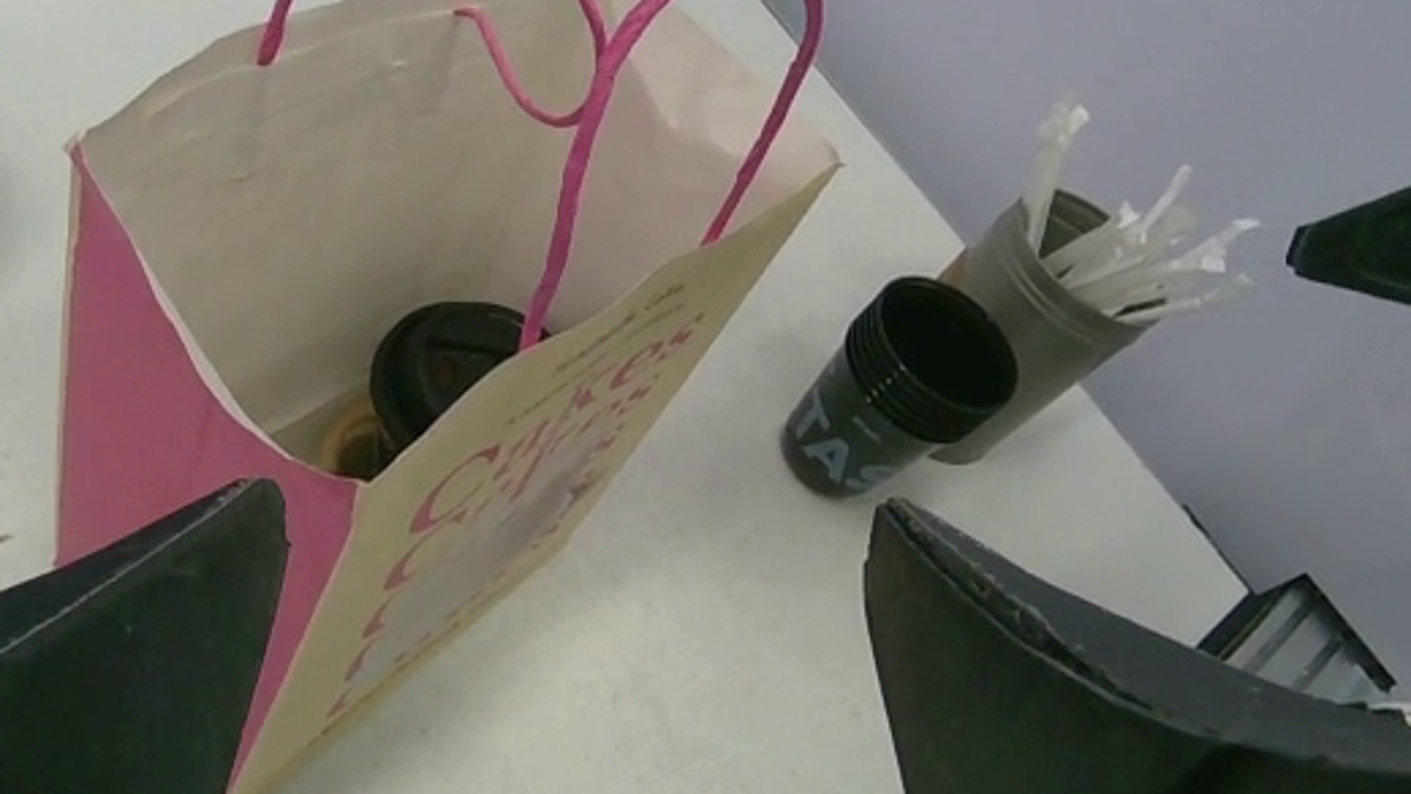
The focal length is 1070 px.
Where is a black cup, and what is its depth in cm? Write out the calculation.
Pixel: (947, 390)
Opposite edges: (806, 485), (981, 310)
Span in the image = sqrt((981 - 806)^2 + (485 - 310)^2) = 247 px
Physical span ≈ 14.0 cm
Depth = focal length * physical span / span in the image = 1070 * 14.0 / 247 = 60.6 cm
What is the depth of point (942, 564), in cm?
11.5
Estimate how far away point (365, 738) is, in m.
0.453
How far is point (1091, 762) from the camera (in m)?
0.079
